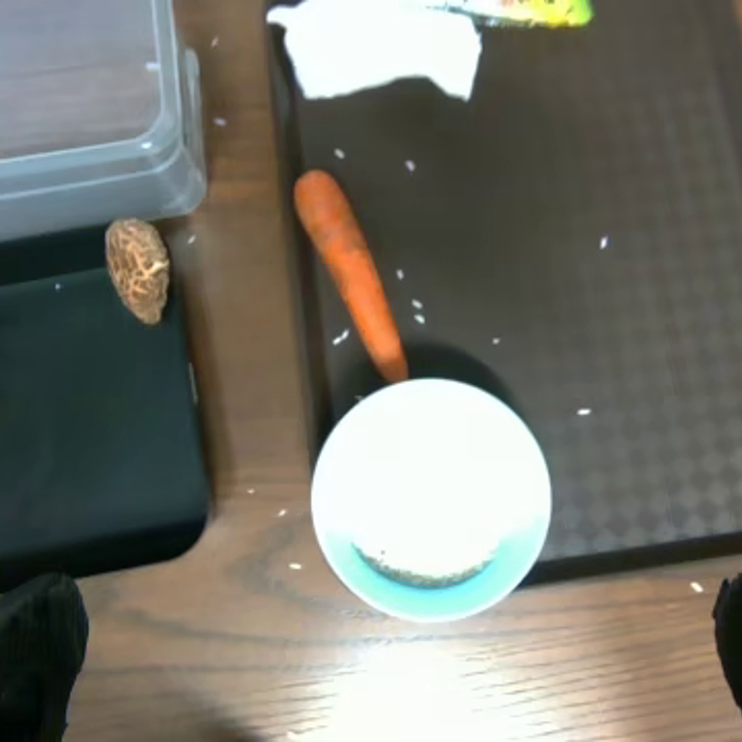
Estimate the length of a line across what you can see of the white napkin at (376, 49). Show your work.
Actual span: about 12.0 cm
Endpoints: (287, 48), (478, 51)
Span in the image = sqrt((478 - 287)^2 + (51 - 48)^2) = 191 px
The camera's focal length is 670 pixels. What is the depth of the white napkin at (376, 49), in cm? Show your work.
Distance from the camera = focal length * actual span / span in the image = 670 * 12.0 / 191 = 42.1 cm
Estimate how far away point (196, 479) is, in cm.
38.1
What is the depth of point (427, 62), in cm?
42.0
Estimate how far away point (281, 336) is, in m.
0.398
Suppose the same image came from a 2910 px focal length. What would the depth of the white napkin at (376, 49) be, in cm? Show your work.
Distance from the camera = focal length * actual span / span in the image = 2910 * 12.0 / 191 = 182.8 cm
